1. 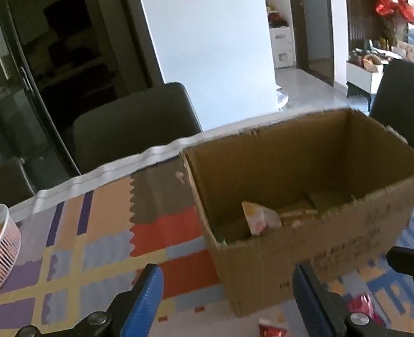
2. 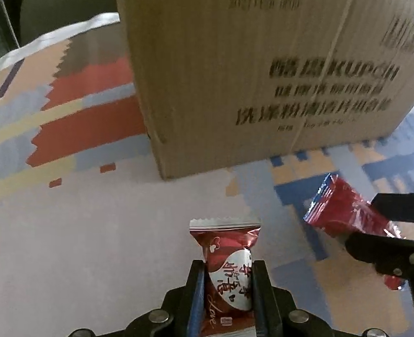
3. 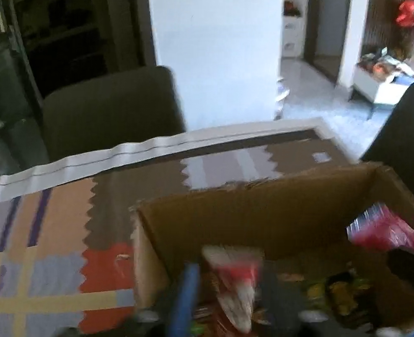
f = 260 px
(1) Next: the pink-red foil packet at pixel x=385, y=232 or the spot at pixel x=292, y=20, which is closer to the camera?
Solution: pink-red foil packet at pixel x=385, y=232
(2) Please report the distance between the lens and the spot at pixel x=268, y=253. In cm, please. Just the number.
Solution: 28
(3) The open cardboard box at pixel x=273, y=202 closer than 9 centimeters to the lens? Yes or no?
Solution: No
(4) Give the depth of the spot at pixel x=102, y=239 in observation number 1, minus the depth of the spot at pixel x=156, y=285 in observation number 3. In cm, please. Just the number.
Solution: 23
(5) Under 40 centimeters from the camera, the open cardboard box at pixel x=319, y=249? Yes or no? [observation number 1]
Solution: Yes
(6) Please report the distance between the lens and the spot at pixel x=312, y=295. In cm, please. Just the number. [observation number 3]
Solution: 25
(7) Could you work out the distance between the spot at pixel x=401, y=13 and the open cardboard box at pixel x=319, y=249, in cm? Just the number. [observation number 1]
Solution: 267
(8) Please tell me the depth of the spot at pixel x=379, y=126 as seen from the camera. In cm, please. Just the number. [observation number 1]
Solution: 26
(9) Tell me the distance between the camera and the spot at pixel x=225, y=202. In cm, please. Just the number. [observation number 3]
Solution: 20
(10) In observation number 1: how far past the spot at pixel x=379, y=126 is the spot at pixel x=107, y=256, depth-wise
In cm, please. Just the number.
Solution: 13
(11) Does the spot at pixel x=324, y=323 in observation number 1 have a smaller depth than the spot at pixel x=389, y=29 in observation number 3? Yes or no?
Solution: Yes
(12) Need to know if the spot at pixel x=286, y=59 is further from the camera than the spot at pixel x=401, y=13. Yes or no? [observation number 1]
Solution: Yes
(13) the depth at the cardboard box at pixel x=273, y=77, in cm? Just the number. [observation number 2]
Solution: 13
